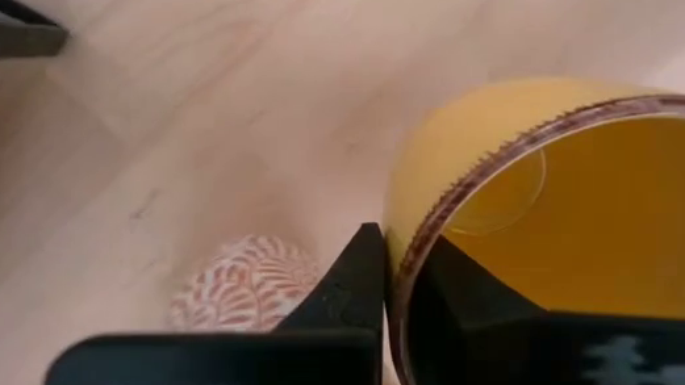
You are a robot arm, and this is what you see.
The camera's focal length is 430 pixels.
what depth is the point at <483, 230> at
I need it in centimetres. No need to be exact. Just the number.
16
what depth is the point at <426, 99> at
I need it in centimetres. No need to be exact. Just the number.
19
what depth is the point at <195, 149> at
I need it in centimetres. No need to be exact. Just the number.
17
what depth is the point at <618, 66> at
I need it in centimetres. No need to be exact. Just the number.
21
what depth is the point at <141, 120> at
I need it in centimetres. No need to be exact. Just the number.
16
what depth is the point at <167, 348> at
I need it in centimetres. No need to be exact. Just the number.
4
